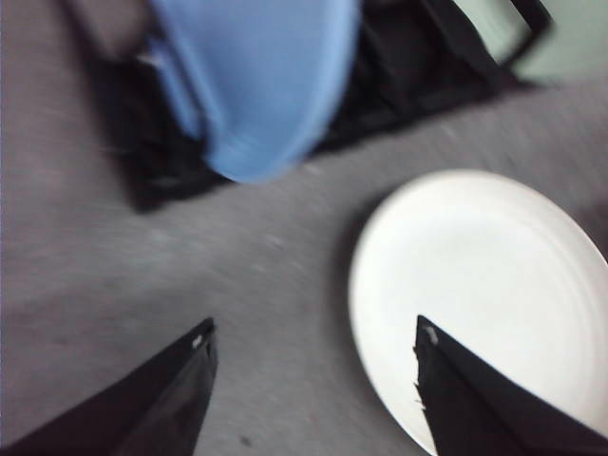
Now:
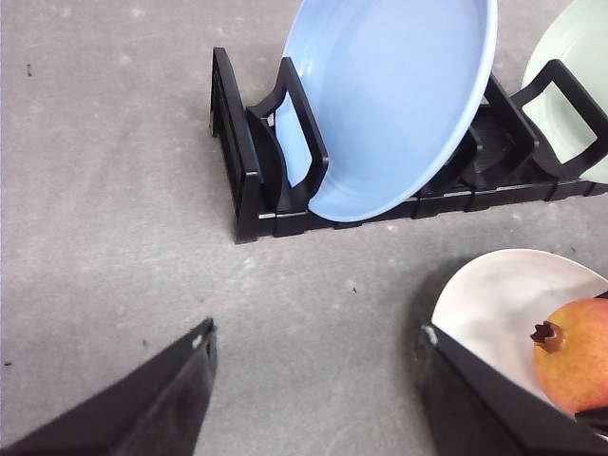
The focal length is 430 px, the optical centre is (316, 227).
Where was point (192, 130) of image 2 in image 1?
[63, 83]
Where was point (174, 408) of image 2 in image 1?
on the gripper
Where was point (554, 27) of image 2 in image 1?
out of view
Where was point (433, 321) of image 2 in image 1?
[358, 272]
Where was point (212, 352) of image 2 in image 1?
on the gripper
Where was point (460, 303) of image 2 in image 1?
[386, 244]
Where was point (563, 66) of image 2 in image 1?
out of view
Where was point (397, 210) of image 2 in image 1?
[316, 148]
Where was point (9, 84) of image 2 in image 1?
out of view
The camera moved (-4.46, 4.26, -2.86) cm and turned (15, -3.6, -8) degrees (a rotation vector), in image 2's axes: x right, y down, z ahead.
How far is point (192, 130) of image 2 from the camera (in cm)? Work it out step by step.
Same point in image 1: (63, 83)
Lens distortion: small
With the camera's turn undone = (63, 83) rotated by (-15, 3.6, 8) degrees = (124, 174)
Disparity in x = 124 - 192 = -68 px
Pixels from centre = 124 - 316 = -192 px
Depth = (focal length × move right - pixels from centre × move ahead) / disparity = (430 × (-4.46) - (-192) × (-2.86)) / (-68) = (-1917.8 - 549.12) / (-68) = -2466.92 / (-68) = 36.3 cm
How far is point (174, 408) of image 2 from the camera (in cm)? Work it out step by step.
Same point in image 1: it moves with the camera, so can't triangulate
Depth ≈ 9.1 cm
